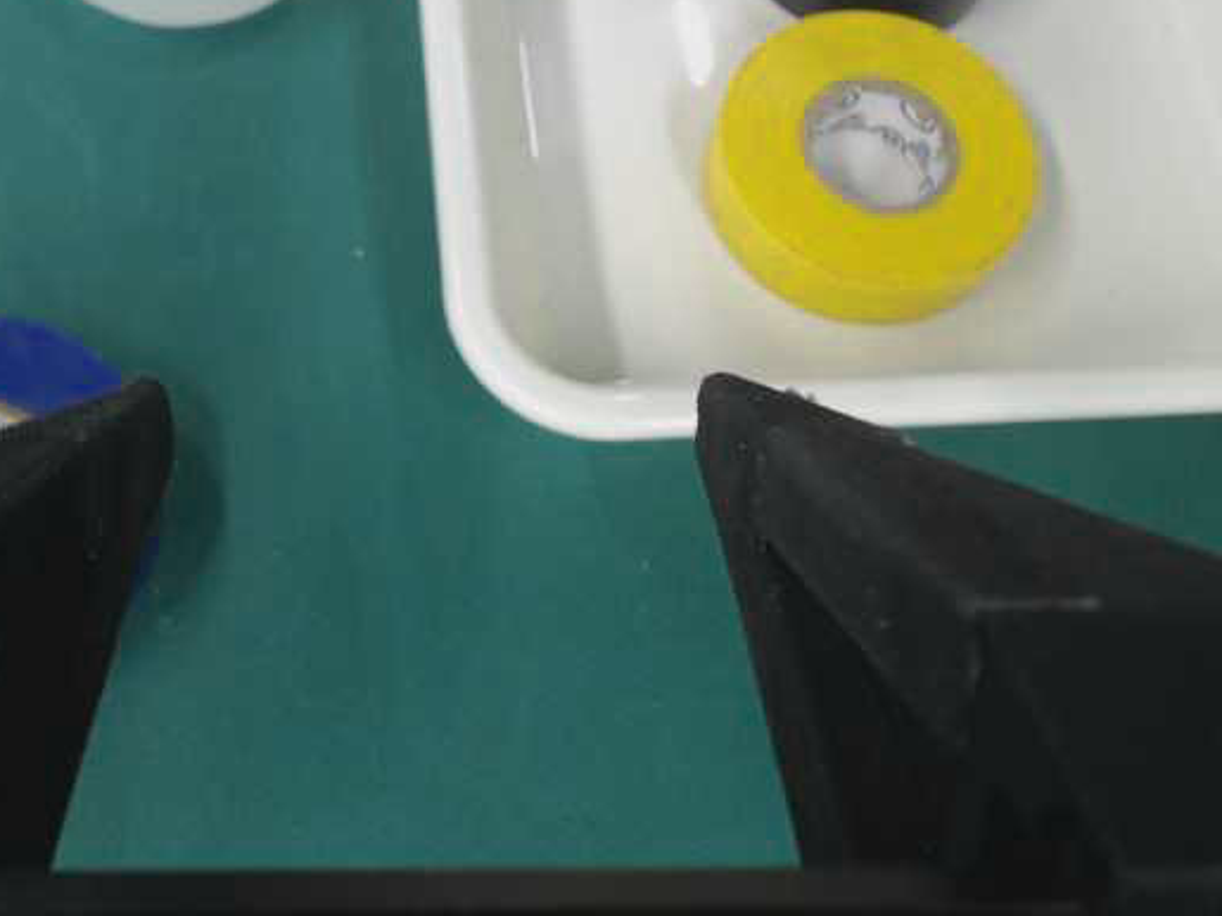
### Is the breadth of the yellow tape smaller than 5 centimetres? Reply YES or NO.
NO.

### What distance is the yellow tape from the camera at (cm)?
About 34.1 centimetres.

